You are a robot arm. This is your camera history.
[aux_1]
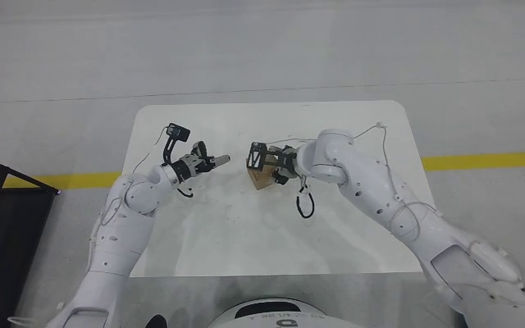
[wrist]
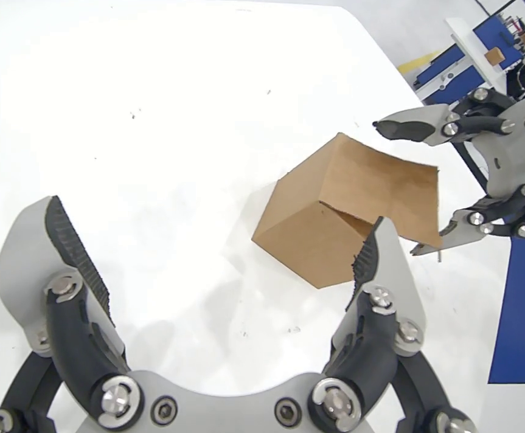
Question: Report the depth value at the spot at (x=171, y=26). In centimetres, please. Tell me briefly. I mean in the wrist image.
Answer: It's roughly 29.4 centimetres from the lens.

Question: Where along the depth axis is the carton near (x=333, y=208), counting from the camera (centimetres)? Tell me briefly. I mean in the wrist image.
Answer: Approximately 19.5 centimetres.

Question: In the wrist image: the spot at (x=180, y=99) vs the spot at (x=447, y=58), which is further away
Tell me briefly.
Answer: It's the spot at (x=447, y=58).

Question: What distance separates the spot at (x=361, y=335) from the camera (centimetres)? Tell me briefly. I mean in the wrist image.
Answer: That's 7.7 centimetres.

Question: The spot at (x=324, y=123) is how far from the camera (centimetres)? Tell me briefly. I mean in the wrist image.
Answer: Close to 38.8 centimetres.

